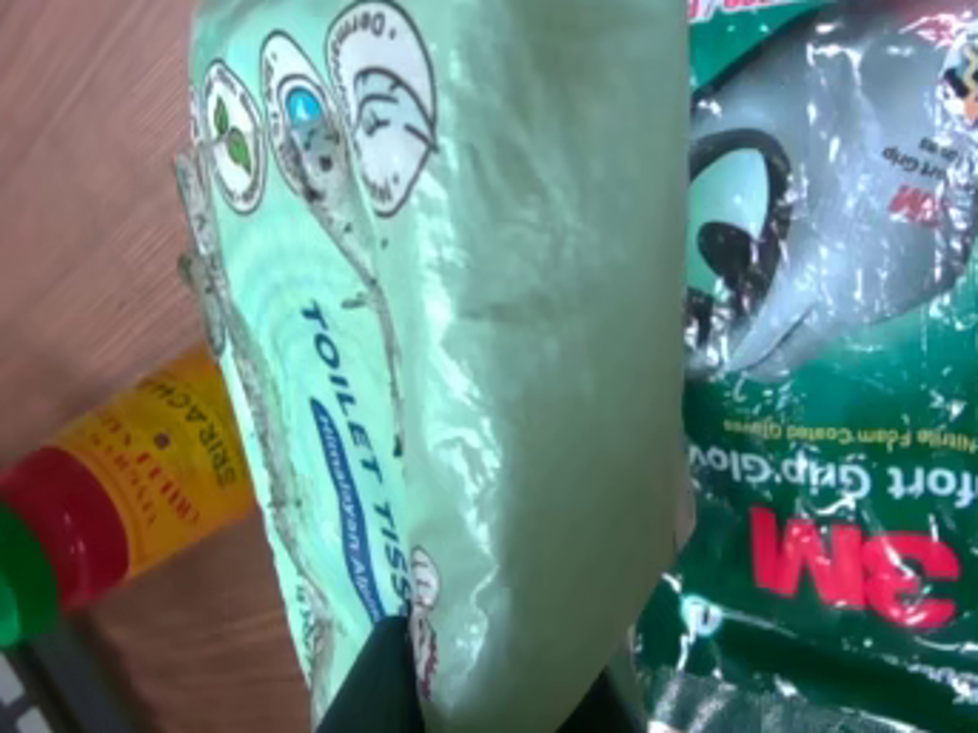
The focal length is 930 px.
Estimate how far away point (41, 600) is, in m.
0.239
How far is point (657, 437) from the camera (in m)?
0.076
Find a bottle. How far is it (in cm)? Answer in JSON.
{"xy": [132, 486], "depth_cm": 25.7}
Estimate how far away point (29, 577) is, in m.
0.235
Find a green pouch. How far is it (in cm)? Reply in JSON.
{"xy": [879, 628], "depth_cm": 26.6}
